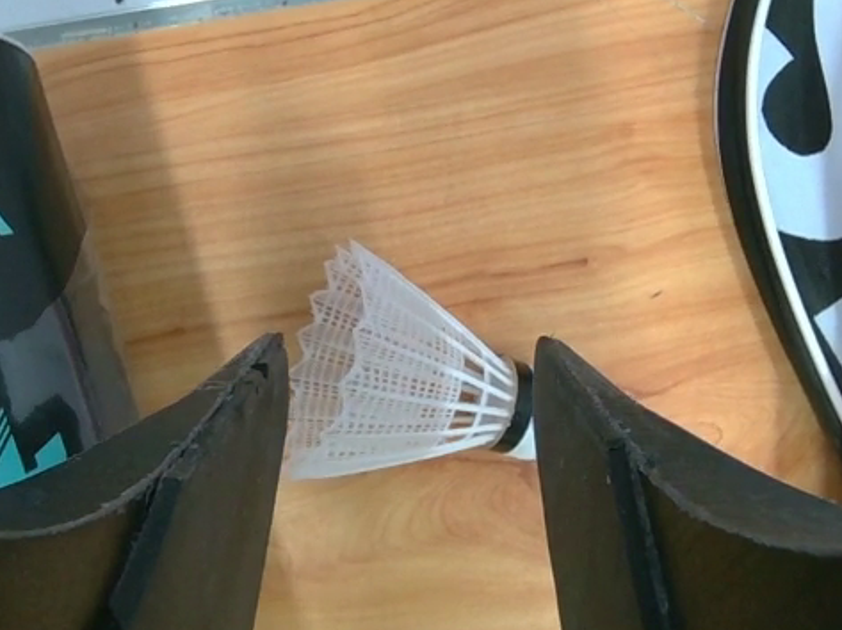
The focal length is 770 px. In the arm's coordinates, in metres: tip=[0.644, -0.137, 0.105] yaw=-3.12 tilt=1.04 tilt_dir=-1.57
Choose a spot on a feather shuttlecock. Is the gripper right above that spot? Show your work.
Feather shuttlecock: pixel (410, 395)
Spot straight below the gripper: (403, 355)
Error right in the image ≈ 0.002 m
Error up in the image ≈ -0.009 m
Image right, in the arm's axes = (cos(yaw), sin(yaw)) = (cos(-3.12), sin(-3.12)) = (-1.000, -0.022)
Image up, in the arm's axes = (-sin(yaw), cos(yaw)) = (0.022, -1.000)
Move = error right × image right + error up × image up = 0.002 × (-1.000, -0.022) + (-0.009) × (0.022, -1.000) = (-0.002, 0.009) m
Goal = tip + move = (0.644, -0.137) + (-0.002, 0.009) = (0.642, -0.128) m
Length of the move = √((-0.002)² + 0.009²) = 0.009 m
Lined up (within 0.02 m)? 0.009 < 0.02, so yes
